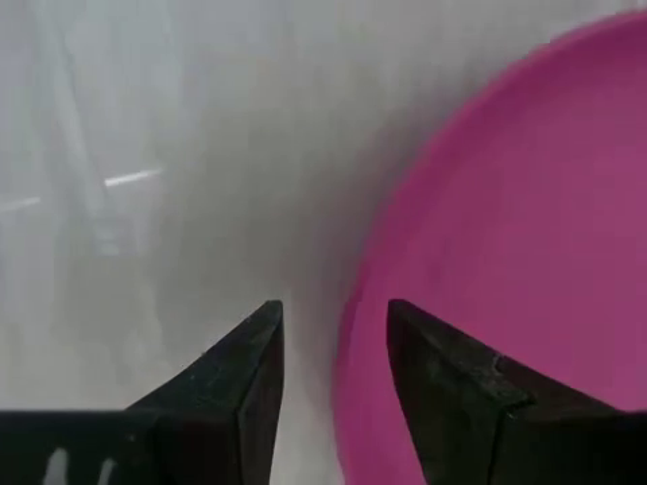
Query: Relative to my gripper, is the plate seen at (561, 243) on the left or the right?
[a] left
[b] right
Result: b
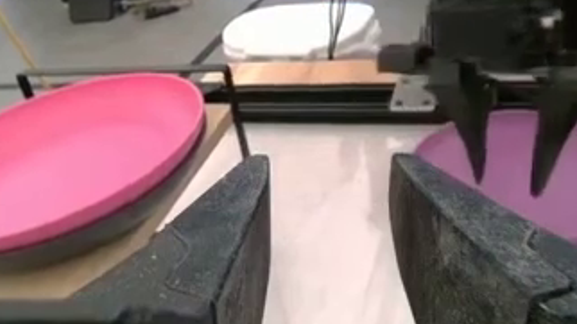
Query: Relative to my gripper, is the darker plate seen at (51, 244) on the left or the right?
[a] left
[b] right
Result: a
